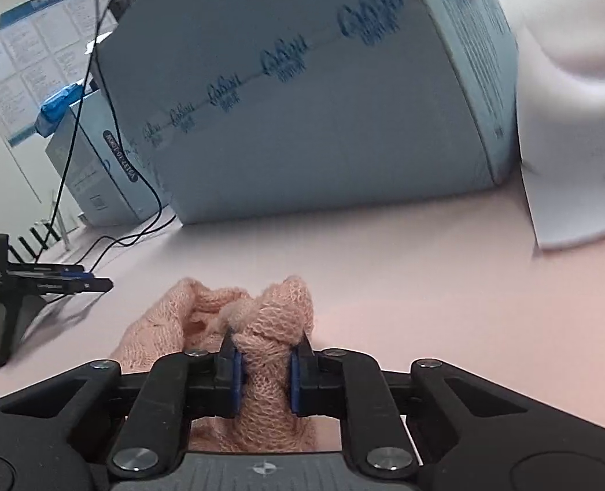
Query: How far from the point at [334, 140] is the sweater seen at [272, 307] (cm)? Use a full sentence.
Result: Measured point to point, the sweater seen at [272, 307] and the point at [334, 140] are 23.5 centimetres apart.
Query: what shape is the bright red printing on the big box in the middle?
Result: The printing on that box is blue, not red.
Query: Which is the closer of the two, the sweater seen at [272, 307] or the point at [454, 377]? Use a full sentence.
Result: Comparing the sweater seen at [272, 307] and the point at [454, 377], the smaller distance from the camera belongs to the point at [454, 377].
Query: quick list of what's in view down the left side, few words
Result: Smaller box, black cables, black gripper-like device, blue plastic, papers on wall
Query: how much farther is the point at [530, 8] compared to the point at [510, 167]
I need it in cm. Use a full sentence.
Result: The point at [530, 8] is farther from the camera than the point at [510, 167] by 6.9 centimetres.
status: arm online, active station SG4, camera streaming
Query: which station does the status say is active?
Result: The active station is SG4.
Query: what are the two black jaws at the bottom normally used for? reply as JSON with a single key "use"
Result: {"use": "gripping and holding objects"}
